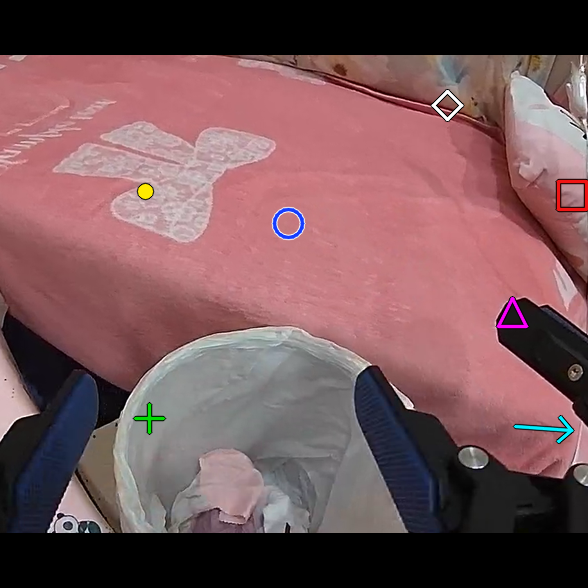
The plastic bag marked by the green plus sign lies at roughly 32.1 cm from the camera.
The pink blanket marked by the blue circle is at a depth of 45.4 cm.
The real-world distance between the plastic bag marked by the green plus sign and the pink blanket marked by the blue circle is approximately 24.7 cm.
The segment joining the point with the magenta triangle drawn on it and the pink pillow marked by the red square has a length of 50.6 cm.
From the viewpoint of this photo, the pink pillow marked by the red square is 50.4 cm away.
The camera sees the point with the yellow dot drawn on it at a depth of 43.3 cm.
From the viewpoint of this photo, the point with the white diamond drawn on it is 80.6 cm away.
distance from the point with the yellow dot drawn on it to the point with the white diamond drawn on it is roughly 68.1 cm
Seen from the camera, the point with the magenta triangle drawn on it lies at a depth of 14.0 cm.
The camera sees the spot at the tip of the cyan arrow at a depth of 35.8 cm.
